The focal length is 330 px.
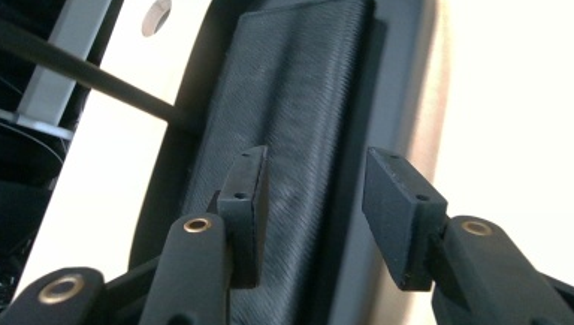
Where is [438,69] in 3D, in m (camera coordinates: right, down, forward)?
(0.078, -0.048, 0.166)

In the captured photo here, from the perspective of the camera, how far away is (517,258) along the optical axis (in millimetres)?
61

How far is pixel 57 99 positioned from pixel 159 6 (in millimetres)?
1221

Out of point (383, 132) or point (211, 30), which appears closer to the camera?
point (383, 132)

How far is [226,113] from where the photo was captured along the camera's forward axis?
0.21 m

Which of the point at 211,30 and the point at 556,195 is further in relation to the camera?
the point at 211,30

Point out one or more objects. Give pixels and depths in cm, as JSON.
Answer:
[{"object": "dark ribbed block", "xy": [298, 126], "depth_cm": 17.6}]

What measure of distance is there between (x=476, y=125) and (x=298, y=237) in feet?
0.33

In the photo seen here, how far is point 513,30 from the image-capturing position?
0.15 metres

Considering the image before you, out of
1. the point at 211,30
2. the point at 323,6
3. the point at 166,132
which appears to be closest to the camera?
the point at 323,6

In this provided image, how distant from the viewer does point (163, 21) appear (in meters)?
0.33

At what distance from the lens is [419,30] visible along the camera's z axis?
0.560 feet

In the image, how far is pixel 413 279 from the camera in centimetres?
7.9

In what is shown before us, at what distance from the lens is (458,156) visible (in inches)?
5.95

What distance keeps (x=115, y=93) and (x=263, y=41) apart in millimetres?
94

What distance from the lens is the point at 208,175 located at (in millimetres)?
201

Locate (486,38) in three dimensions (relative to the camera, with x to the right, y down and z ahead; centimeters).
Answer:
(9.8, -6.1, 15.8)

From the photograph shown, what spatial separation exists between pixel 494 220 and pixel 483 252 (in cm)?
9.0
